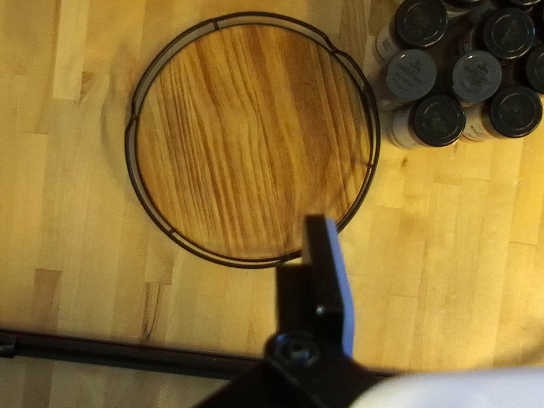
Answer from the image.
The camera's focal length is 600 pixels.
Where is the black-lidded spice jar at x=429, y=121 located with respect to the camera? Answer as x, y, z in centimetres, with axes x right, y down, z forward.
Answer:
(14.7, -6.1, 49.9)
